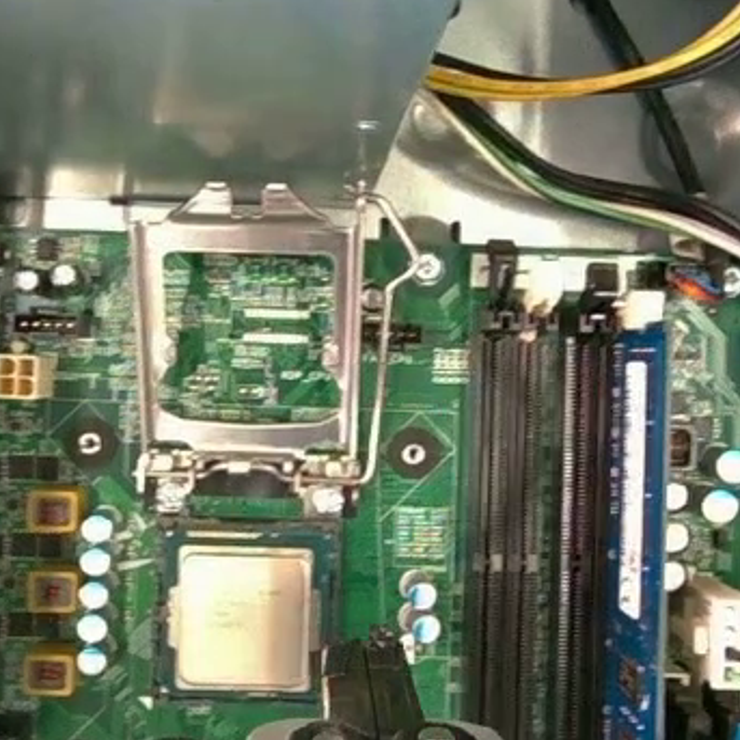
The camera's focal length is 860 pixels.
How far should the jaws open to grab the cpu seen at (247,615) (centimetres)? 3.4
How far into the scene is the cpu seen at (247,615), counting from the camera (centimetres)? 19.4
